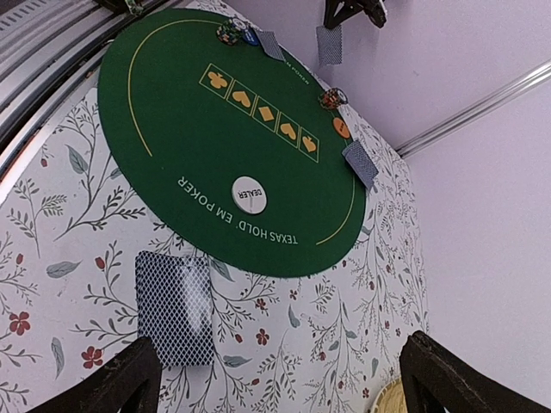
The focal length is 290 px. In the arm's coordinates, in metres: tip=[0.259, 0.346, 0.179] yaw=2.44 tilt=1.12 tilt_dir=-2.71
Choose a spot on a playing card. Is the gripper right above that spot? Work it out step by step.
Playing card: pixel (173, 284)
Spot straight below the gripper: (146, 348)
Error right in the picture ≈ 0.012 m
Error up in the picture ≈ 0.056 m
Picture right, in the arm's axes = (cos(yaw), sin(yaw)) = (cos(2.44), sin(2.44)) = (-0.764, 0.645)
Picture up, in the arm's axes = (-sin(yaw), cos(yaw)) = (-0.645, -0.764)
Move = error right × picture right + error up × picture up = 0.012 × (-0.764, 0.645) + 0.056 × (-0.645, -0.764) = (-0.045, -0.035) m
Target = tip + move = (0.259, 0.346) + (-0.045, -0.035) = (0.214, 0.311) m
Distance to move = √((-0.045)² + (-0.035)²) = 0.057 m
Lined up (within 0.02 m)? 0.057 ≥ 0.02, so no
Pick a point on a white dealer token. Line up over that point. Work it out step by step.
White dealer token: pixel (250, 195)
Spot straight below the gripper: (146, 348)
Error right in the picture ≈ 0.097 m
Error up in the picture ≈ 0.179 m
Picture right, in the arm's axes = (cos(yaw), sin(yaw)) = (cos(2.44), sin(2.44)) = (-0.764, 0.645)
Picture up, in the arm's axes = (-sin(yaw), cos(yaw)) = (-0.645, -0.764)
Move = error right × picture right + error up × picture up = 0.097 × (-0.764, 0.645) + 0.179 × (-0.645, -0.764) = (-0.190, -0.074) m
Target = tip + move = (0.259, 0.346) + (-0.190, -0.074) = (0.069, 0.272) m
Distance to move = √((-0.190)² + (-0.074)²) = 0.204 m
Lined up before moving (within 0.02 m)? 0.204 ≥ 0.02, so no
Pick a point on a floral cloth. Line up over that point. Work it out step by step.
Floral cloth: pixel (312, 343)
Spot straight below the gripper: (146, 348)
Error right in the picture ≈ 0.196 m
Error up in the picture ≈ 0.013 m
Picture right, in the arm's axes = (cos(yaw), sin(yaw)) = (cos(2.44), sin(2.44)) = (-0.764, 0.645)
Picture up, in the arm's axes = (-sin(yaw), cos(yaw)) = (-0.645, -0.764)
Move = error right × picture right + error up × picture up = 0.196 × (-0.764, 0.645) + 0.013 × (-0.645, -0.764) = (-0.158, 0.116) m
Target = tip + move = (0.259, 0.346) + (-0.158, 0.116) = (0.101, 0.462) m
Distance to move = √((-0.158)² + 0.116²) = 0.196 m
Lined up before moving (within 0.02 m)? 0.196 ≥ 0.02, so no
